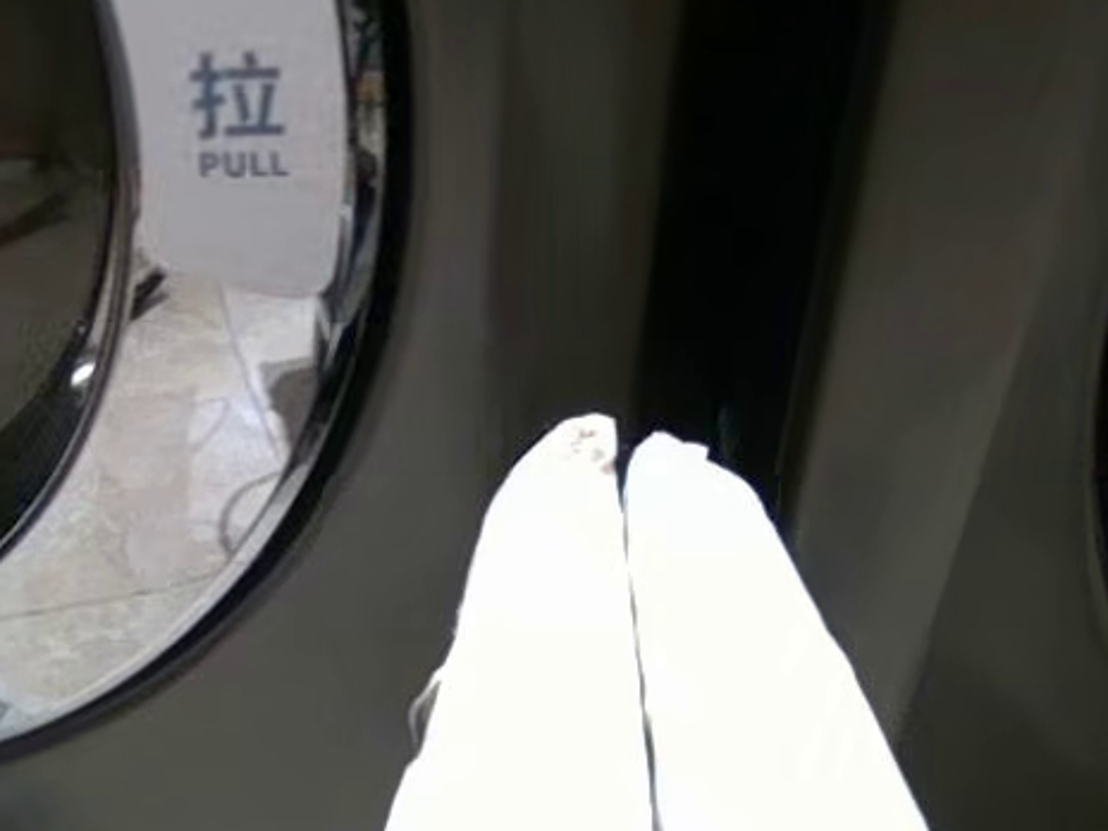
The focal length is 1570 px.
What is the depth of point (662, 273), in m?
0.441
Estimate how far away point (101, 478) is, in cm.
45.9
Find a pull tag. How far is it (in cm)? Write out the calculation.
Location: (237, 108)
Endpoints: (133, 121), (347, 98)
Size in pixels = √((347 − 133)² + (121 − 98)²) = 215 px
Real size ≈ 5.3 cm
Distance from the camera = focal length × real size / size in pixels = 1570 × 5.3 / 215 = 38.7 cm
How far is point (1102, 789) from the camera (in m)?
0.502
